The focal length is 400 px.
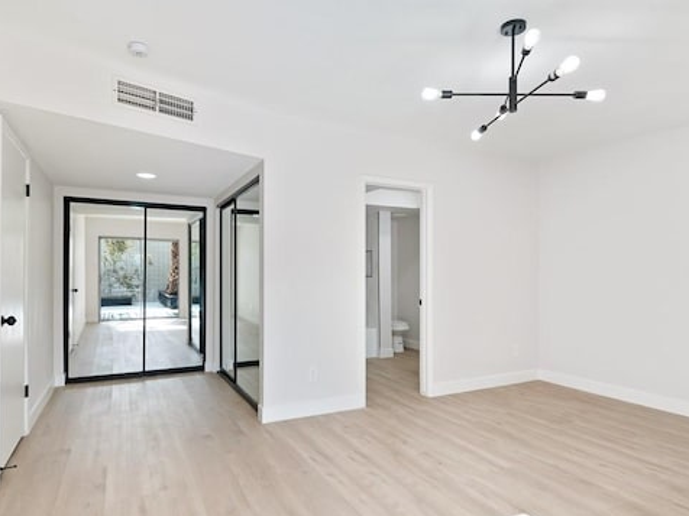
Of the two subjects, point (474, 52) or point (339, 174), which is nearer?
point (474, 52)

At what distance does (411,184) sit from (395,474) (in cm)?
284

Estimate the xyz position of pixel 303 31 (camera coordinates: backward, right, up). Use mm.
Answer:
(-2346, -244, 1307)

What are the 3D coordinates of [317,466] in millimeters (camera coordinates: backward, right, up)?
(-2645, -185, -1415)

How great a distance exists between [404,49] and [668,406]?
4.12 meters

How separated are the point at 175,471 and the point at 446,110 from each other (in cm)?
349

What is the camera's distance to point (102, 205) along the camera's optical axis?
4.70 m

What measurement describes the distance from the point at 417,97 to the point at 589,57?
1149 millimetres

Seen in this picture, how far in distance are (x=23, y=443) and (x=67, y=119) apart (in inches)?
93.9

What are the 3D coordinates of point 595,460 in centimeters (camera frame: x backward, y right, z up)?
(-286, 175, -143)

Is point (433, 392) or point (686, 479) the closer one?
point (686, 479)

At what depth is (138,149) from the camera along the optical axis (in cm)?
312

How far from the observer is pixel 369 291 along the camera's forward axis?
20.8ft

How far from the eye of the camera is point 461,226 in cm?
463

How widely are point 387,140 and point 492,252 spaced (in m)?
1.86

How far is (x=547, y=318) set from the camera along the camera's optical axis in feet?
16.6

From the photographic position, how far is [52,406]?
362cm

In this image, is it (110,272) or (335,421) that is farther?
(110,272)

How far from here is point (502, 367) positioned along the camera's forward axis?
15.9ft

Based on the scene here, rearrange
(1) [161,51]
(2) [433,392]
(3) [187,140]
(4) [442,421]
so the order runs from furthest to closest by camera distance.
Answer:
(2) [433,392], (4) [442,421], (3) [187,140], (1) [161,51]

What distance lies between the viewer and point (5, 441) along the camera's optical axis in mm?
2446

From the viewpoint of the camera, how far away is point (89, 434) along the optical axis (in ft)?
9.89

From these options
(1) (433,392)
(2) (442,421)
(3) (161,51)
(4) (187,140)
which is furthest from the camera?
(1) (433,392)
